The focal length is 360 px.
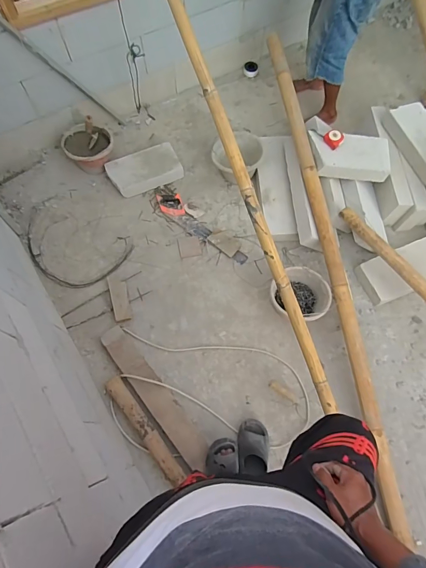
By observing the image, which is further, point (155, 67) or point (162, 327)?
point (155, 67)

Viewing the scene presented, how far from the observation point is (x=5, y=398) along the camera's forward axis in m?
0.67

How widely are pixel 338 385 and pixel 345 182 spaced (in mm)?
899

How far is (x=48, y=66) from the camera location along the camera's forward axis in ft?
4.93

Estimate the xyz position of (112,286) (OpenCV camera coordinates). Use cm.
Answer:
(-43.8, 1.0, 156.4)

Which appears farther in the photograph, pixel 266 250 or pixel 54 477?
pixel 266 250

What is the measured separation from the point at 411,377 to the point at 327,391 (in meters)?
0.54

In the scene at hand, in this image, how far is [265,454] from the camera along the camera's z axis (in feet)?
4.28

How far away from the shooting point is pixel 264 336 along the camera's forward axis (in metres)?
1.54

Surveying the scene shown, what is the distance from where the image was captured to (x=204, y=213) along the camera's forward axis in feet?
5.69

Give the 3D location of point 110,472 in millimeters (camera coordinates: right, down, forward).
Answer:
(-290, 531, 1009)

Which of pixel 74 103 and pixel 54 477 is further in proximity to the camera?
pixel 74 103

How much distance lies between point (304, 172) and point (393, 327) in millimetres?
782

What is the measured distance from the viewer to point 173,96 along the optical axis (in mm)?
1940

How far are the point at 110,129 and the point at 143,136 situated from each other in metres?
0.17

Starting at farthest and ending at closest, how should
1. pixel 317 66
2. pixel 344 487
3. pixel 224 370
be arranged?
1. pixel 317 66
2. pixel 224 370
3. pixel 344 487

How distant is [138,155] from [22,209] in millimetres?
601

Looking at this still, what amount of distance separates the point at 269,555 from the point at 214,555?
0.05m

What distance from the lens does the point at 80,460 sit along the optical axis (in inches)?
33.01

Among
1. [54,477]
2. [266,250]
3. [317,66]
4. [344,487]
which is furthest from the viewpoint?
[317,66]

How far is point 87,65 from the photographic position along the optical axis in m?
1.61

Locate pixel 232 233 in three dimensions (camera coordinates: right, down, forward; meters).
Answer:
(0.092, -0.240, 1.701)

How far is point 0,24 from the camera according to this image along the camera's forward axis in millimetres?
1302
